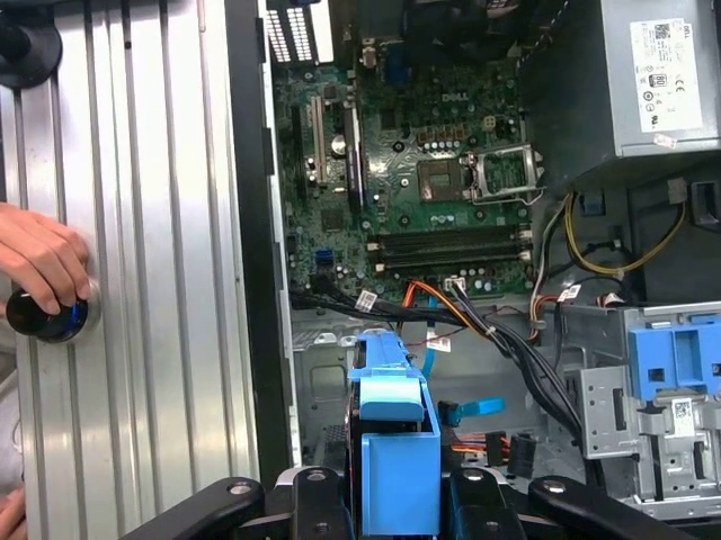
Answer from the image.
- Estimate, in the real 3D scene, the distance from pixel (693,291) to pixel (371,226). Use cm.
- about 27.9 cm
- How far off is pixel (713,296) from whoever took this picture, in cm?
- about 33.4 cm
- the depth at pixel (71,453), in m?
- about 0.456 m
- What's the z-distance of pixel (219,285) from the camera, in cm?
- about 46.2 cm
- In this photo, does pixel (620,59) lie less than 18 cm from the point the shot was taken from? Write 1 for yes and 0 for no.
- 0
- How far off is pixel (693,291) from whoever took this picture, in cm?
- about 35.7 cm
